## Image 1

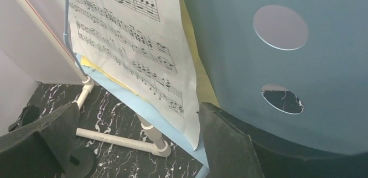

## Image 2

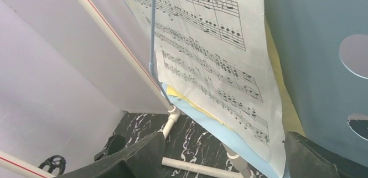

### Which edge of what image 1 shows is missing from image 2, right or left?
Right

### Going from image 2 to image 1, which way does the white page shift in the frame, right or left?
Left

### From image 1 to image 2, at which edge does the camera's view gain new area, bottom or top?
Top

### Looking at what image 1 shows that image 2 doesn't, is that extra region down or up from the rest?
Down

